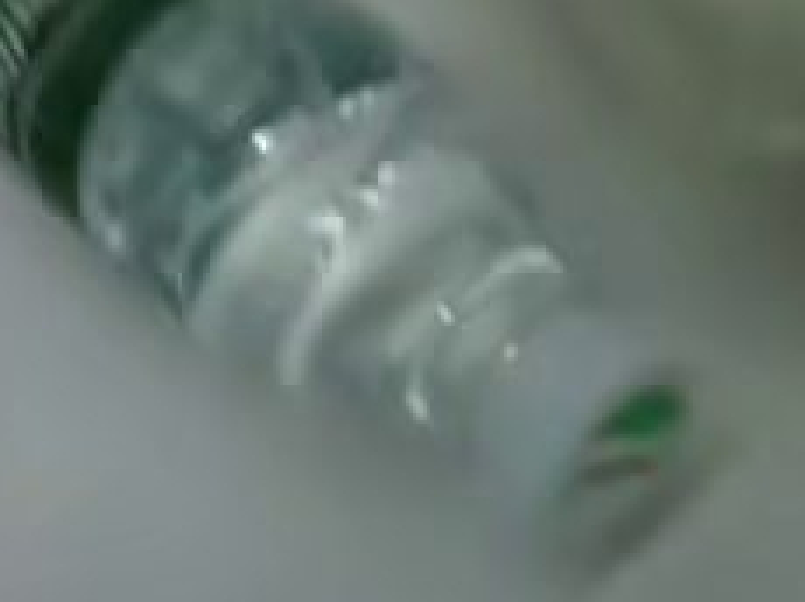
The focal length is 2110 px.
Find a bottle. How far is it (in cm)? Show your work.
Pixel: (250, 204)
Edges: (161, 300), (394, 33)
Span in the image = sqrt((394 - 161)**2 + (300 - 33)**2) = 354 px
Actual span ~ 5.8 cm
Depth = focal length * actual span / span in the image = 2110 * 5.8 / 354 = 34.6 cm
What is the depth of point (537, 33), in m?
0.393
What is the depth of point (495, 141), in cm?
38.4
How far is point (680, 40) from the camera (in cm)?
36.4
